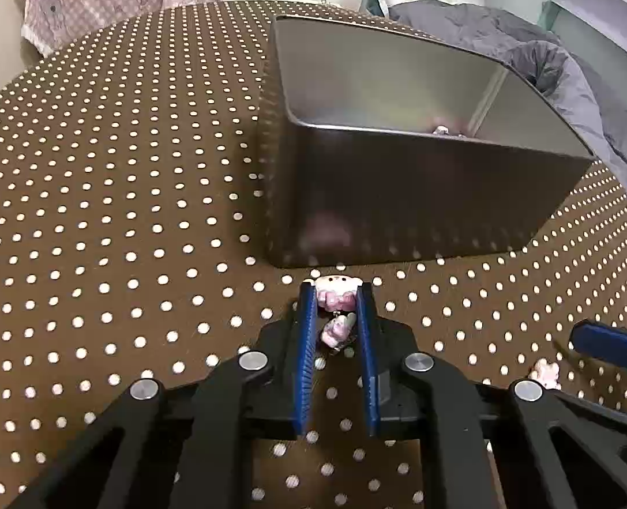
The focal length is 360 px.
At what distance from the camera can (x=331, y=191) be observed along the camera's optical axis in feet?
0.351

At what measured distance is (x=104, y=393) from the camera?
0.097 m

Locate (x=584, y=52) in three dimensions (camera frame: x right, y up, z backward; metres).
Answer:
(1.469, 1.041, -1.269)

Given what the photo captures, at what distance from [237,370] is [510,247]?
0.482 feet

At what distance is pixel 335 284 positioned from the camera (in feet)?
0.419

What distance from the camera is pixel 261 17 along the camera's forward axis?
0.295m

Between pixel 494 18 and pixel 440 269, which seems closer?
pixel 440 269

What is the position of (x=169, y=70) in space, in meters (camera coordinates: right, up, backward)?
(-0.104, 0.126, -0.212)

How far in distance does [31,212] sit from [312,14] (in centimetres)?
33.7

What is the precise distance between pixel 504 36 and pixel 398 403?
4.849ft

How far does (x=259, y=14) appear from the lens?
0.300m

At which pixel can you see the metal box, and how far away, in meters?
(392, 190), 0.111 meters

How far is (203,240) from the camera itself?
5.51 inches

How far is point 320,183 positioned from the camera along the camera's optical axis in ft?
0.340

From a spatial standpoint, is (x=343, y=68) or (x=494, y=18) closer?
(x=343, y=68)

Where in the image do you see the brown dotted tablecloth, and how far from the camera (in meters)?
[104, 225], 0.133 meters

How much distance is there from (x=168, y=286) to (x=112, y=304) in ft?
0.076

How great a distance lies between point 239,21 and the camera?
0.927ft

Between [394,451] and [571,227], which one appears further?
[571,227]
